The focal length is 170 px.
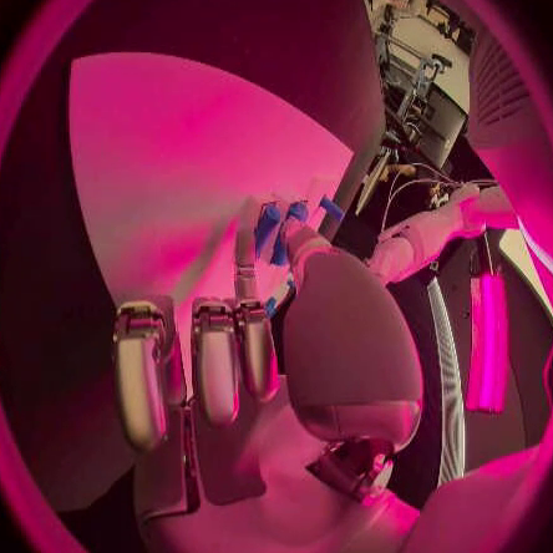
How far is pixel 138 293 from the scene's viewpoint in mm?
86

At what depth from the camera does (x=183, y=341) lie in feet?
0.524

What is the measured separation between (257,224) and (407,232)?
443mm

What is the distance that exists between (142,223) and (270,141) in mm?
100

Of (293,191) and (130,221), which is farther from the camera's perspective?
(293,191)

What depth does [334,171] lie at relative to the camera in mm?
256

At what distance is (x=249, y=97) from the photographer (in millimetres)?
78

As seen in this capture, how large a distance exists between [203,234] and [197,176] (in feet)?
0.122

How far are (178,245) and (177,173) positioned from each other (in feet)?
0.130

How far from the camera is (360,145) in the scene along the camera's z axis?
0.307 meters

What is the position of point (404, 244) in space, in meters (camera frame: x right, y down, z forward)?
(0.329, -0.067, 0.355)

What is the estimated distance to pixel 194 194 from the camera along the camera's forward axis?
90mm

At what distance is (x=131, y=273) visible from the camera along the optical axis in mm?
76

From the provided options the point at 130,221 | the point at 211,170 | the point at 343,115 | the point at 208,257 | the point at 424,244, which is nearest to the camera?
the point at 130,221

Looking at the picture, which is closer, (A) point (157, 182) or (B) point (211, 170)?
(A) point (157, 182)

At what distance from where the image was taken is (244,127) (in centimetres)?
8.9

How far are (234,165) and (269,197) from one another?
0.161 feet

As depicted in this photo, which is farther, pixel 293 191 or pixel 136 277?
pixel 293 191

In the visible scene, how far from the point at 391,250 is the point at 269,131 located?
39.3 centimetres

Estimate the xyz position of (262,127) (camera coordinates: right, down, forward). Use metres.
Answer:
(-0.010, -0.083, 0.099)

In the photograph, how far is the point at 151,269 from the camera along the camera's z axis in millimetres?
88

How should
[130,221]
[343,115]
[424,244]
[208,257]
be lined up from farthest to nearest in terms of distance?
[424,244]
[343,115]
[208,257]
[130,221]

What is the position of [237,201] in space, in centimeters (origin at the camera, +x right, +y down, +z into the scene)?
(-3.0, -4.7, 12.2)
